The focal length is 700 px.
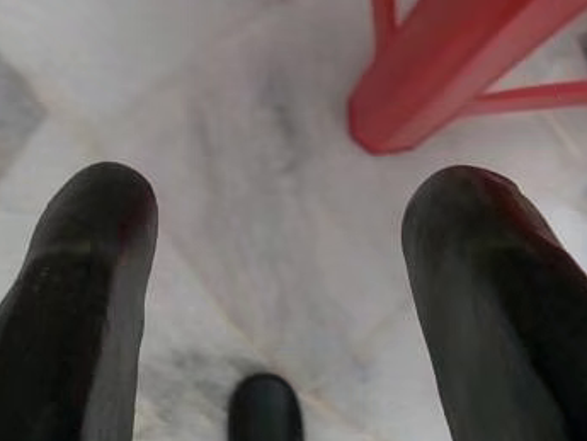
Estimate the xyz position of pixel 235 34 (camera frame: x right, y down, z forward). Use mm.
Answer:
(-60, -189, 696)

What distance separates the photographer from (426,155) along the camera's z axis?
70.2 centimetres

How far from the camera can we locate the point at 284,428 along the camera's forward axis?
0.641 meters

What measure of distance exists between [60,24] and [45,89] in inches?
2.75

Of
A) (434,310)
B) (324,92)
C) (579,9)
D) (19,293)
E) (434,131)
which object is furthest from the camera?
(324,92)

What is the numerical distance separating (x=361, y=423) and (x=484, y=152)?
291mm

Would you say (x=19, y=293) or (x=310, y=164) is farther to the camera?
(x=310, y=164)

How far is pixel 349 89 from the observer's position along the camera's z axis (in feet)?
2.298

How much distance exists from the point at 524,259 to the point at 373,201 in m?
0.615

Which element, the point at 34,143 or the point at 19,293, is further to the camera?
the point at 34,143

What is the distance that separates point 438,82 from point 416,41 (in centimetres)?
3.4

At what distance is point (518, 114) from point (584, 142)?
0.073 m

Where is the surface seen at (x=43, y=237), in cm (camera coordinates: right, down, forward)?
(-2.9, 0.2, 7.9)

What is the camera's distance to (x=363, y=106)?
644 millimetres

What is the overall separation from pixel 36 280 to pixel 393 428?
2.120ft

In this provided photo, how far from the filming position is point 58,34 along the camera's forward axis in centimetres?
68.1

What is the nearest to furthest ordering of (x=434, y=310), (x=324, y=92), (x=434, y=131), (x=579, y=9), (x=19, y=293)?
(x=19, y=293) < (x=434, y=310) < (x=579, y=9) < (x=434, y=131) < (x=324, y=92)

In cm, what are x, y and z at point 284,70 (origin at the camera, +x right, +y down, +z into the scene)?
(-1.0, -15.1, 69.7)

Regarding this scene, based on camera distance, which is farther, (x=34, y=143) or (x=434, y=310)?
(x=34, y=143)

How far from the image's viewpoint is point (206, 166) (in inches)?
26.83

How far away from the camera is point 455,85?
513mm

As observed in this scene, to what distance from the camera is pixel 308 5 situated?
706 mm

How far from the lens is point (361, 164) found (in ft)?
2.279
